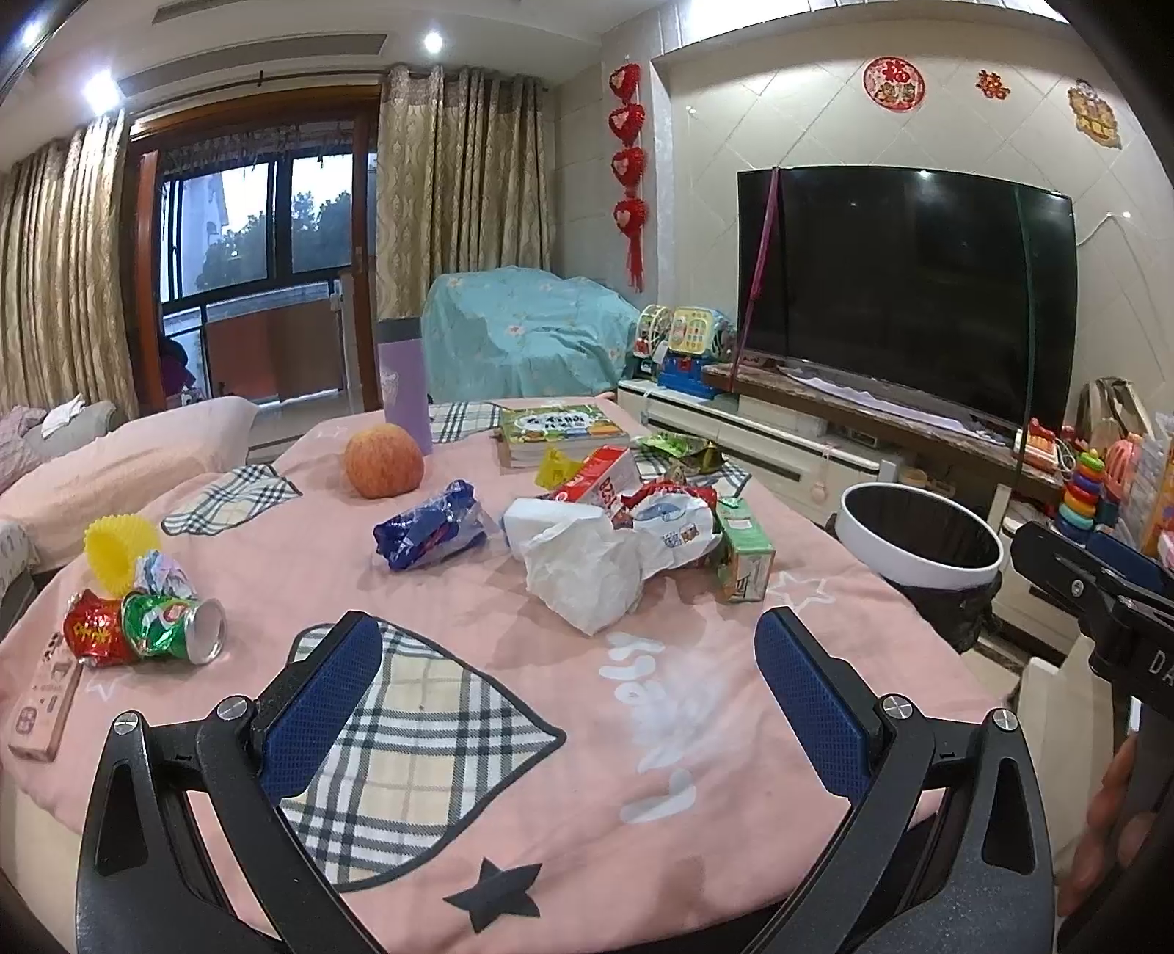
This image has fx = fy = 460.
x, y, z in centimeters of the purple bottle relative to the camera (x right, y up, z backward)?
(-21.1, 12.7, -56.2)
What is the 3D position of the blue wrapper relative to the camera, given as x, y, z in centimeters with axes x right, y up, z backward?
(-11.0, -3.5, -35.7)
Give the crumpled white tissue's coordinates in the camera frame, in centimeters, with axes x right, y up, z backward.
(1.2, -5.6, -29.2)
